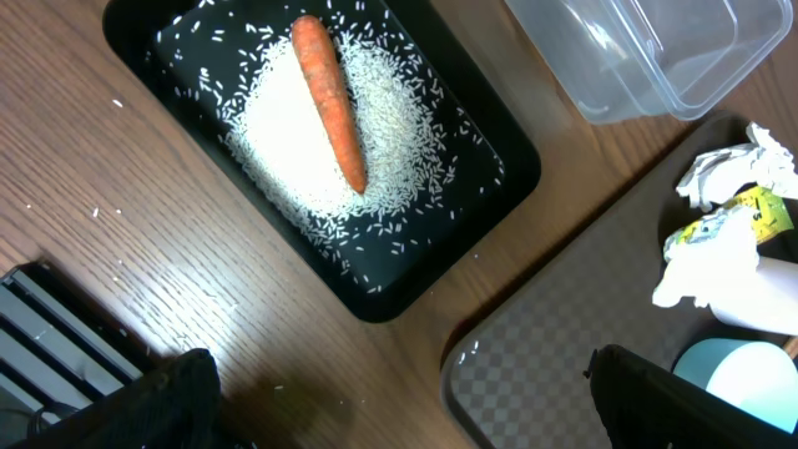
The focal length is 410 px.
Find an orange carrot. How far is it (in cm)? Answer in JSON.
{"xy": [314, 50], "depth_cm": 28.1}
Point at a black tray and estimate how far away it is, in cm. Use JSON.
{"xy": [496, 155], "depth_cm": 34.3}
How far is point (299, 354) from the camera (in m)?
0.317
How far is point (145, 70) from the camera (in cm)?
27.3
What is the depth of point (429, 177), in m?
0.332
